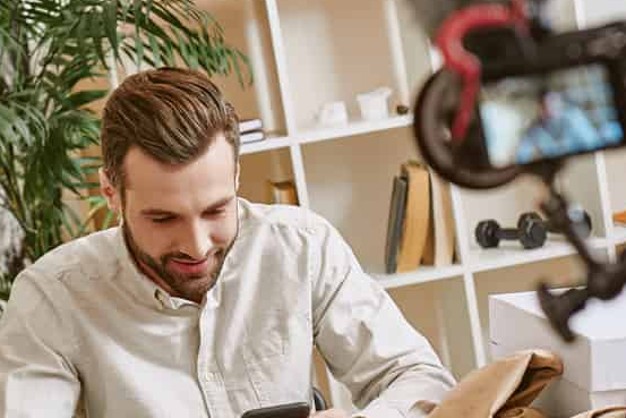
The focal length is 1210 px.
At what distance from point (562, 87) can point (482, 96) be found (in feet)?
0.12

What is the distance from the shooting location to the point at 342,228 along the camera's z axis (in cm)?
362

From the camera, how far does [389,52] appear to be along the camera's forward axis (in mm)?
3579

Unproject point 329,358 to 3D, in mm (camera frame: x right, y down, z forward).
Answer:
(30, 263, 2127)

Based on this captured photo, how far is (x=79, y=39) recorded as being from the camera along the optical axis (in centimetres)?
284

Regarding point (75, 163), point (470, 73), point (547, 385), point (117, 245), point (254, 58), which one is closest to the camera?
point (470, 73)

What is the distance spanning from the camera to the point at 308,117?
358cm

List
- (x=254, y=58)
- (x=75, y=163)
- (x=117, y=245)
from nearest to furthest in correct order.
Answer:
(x=117, y=245) → (x=75, y=163) → (x=254, y=58)

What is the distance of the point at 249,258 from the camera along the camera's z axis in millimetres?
2079

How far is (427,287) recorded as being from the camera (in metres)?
3.70

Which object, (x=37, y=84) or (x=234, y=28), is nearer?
(x=37, y=84)

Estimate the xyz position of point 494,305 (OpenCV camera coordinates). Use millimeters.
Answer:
(269, 143, 1793)

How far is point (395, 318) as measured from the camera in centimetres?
212

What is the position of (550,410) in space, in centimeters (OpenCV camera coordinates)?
(32, 27, 162)

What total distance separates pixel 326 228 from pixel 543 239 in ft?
4.58

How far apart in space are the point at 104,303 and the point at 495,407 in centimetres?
74

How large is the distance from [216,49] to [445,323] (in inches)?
45.4

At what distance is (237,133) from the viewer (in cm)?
198

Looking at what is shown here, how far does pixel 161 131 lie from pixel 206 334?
1.17 ft

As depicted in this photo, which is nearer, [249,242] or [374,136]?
[249,242]

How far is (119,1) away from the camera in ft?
9.41

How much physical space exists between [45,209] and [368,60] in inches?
43.4

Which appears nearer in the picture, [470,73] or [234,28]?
[470,73]
